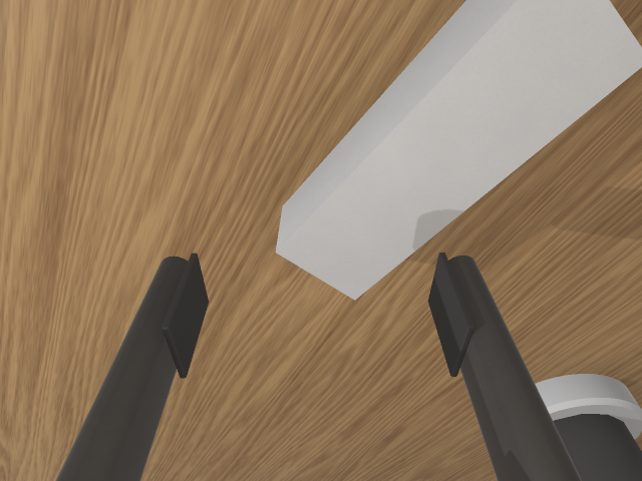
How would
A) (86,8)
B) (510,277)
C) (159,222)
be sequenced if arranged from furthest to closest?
(510,277), (159,222), (86,8)

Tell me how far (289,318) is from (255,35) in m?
0.147

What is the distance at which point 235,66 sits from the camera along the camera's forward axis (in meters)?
0.147

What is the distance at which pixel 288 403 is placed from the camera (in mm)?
284

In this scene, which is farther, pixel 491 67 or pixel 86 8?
pixel 86 8

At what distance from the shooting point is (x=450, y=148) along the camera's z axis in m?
0.130

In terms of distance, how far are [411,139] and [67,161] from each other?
0.144 metres

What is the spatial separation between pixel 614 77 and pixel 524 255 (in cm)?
10.2

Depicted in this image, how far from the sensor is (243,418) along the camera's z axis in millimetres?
297

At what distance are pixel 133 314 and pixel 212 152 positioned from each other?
0.117m

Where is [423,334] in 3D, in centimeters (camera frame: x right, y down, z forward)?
(6.1, 5.6, 23.8)

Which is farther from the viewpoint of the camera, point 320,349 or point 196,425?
point 196,425

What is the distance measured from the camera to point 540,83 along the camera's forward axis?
4.64 inches

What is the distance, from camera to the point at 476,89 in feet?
0.390

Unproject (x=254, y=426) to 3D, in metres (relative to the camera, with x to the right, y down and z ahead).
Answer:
(-0.051, 0.142, 0.304)

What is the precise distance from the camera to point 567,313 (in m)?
0.227

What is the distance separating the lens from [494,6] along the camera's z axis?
114 mm
